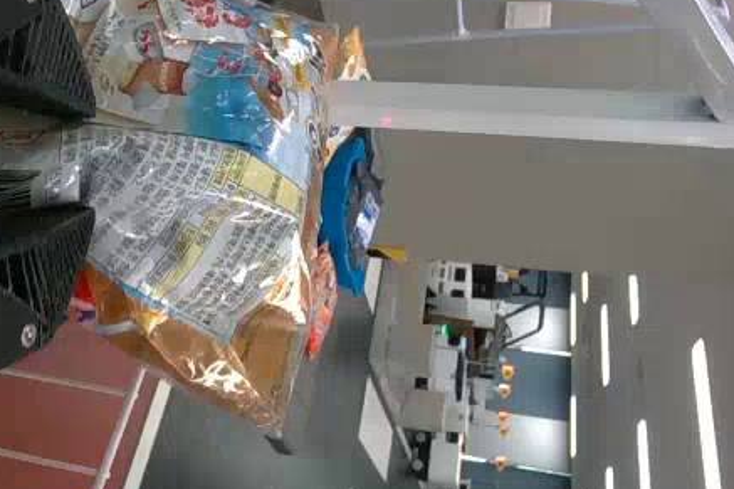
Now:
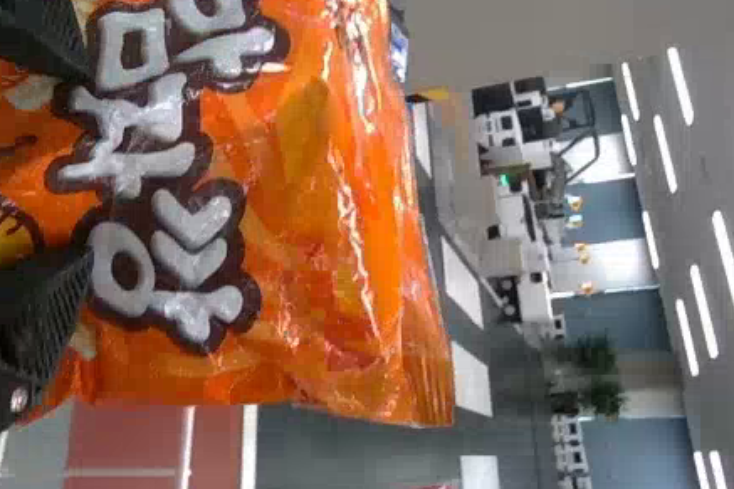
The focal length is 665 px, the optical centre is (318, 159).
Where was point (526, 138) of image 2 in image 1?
[475, 294]
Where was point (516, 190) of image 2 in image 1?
[454, 344]
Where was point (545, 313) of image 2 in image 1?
[452, 475]
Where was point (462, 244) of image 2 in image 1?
[387, 388]
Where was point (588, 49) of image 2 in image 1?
[553, 256]
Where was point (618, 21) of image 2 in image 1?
[587, 238]
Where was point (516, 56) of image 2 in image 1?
[482, 243]
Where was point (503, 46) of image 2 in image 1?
[471, 230]
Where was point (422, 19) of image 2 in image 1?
[400, 186]
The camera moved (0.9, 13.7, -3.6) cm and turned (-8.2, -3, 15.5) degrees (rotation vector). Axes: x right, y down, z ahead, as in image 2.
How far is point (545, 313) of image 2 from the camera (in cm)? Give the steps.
Same point in image 1: (452, 475)
Lens distortion: small
With the camera's turn undone = (452, 475) rotated by (8.2, 3, -15.5) degrees = (545, 321)
Shift in y = 321 − 313 = 8 px, too small to triangulate
Depth by eye ≈ 812.7 cm
